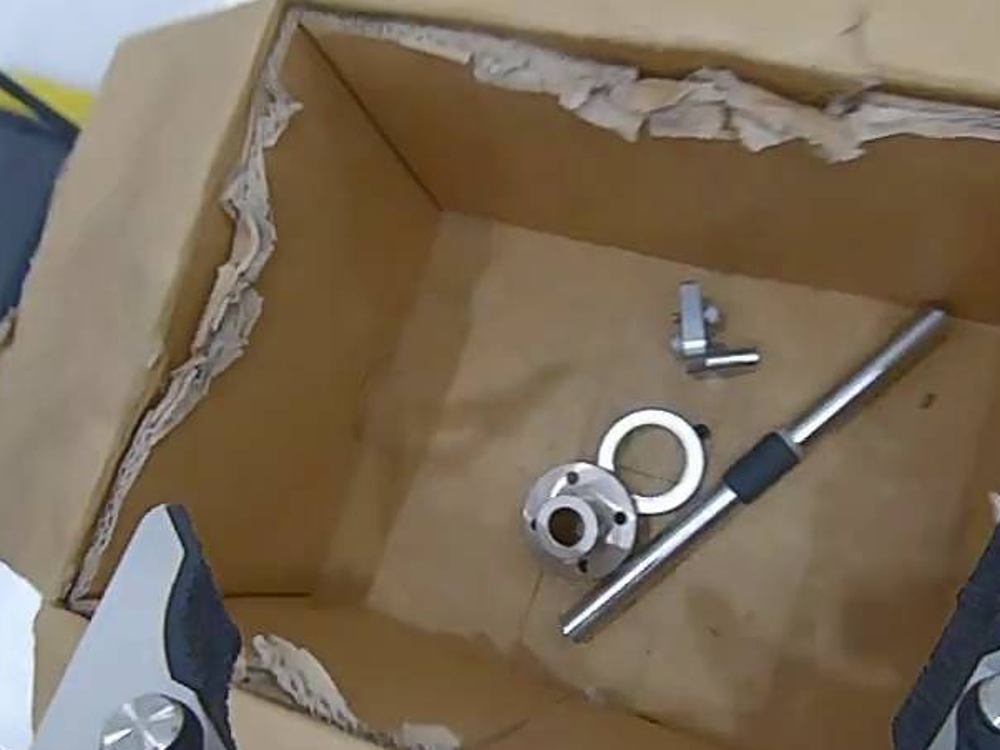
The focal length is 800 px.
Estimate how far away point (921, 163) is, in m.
0.259
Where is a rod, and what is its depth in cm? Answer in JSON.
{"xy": [778, 449], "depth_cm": 35.7}
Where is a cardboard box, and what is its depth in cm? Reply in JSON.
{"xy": [838, 54], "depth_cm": 23.6}
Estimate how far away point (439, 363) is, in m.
0.415
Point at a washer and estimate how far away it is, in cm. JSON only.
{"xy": [675, 424], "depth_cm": 37.6}
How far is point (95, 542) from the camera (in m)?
0.275
